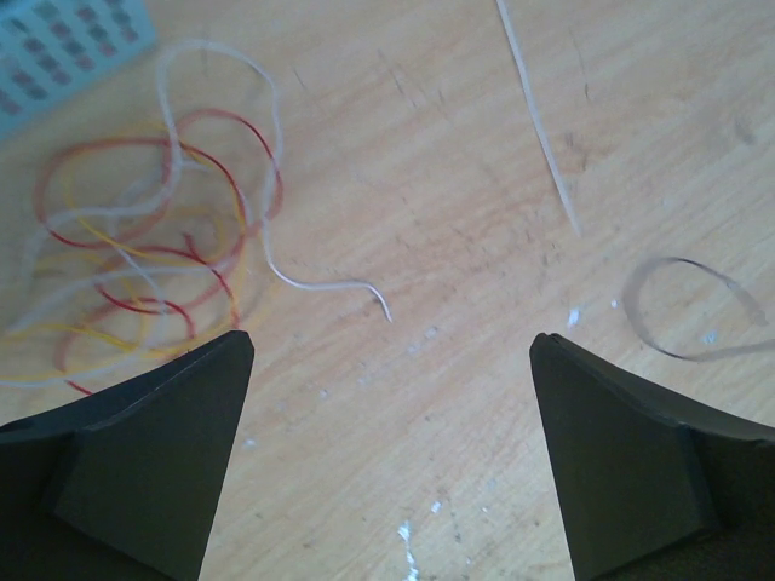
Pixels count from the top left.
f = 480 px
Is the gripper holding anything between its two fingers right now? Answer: No, there's nothing held between the fingers.
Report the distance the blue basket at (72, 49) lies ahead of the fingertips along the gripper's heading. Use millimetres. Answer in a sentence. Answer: The remaining forward travel before the fingers are even with the blue basket at (72, 49) is 171 mm.
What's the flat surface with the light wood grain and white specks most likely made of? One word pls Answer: Wood
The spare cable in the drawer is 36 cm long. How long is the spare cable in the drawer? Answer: 36 cm
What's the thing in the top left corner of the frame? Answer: Light blue plastic item with holes
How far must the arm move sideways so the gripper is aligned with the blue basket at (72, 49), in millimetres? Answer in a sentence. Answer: The left/right displacement of the blue basket at (72, 49) relative to the tool tip is 157 mm to the left.
